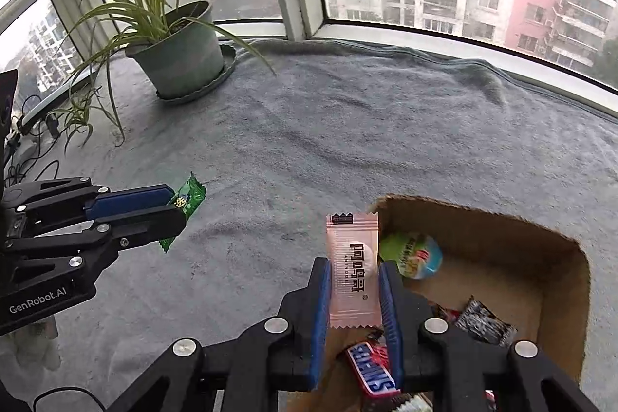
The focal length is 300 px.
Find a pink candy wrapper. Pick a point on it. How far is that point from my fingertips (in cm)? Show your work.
Where the fingertips would meet: at (353, 275), depth ~ 12.9 cm
Pink candy wrapper: at (352, 270), depth ~ 12.2 cm
Forward = object depth - fingertip depth = 12.2 - 12.9 = -0.7 cm
Right of the fingertips ~ 0.0 cm
Down from the fingertips ~ -0.4 cm
Total distance = sqrt(forward**2 + right**2 + down**2) = sqrt((-0.7)**2 + 0.0**2 + (-0.4)**2) = 0.8 cm
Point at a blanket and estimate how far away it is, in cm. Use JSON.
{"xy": [399, 128], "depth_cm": 33.0}
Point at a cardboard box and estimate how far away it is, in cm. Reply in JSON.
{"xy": [564, 274], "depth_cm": 18.7}
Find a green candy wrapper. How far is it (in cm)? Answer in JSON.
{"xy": [185, 204], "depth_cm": 15.8}
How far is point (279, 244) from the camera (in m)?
0.266
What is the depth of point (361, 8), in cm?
41.1
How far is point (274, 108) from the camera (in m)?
0.368
